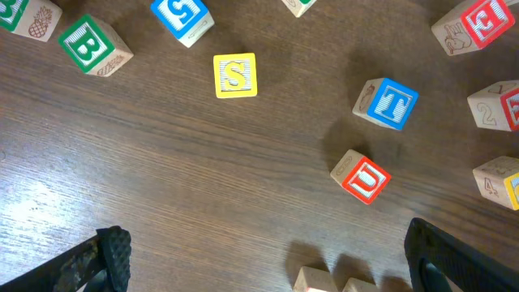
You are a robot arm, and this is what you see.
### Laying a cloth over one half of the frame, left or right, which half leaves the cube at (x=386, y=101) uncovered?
Left

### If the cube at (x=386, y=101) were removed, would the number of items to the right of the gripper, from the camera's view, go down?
Yes

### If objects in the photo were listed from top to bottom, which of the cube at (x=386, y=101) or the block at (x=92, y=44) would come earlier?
The block

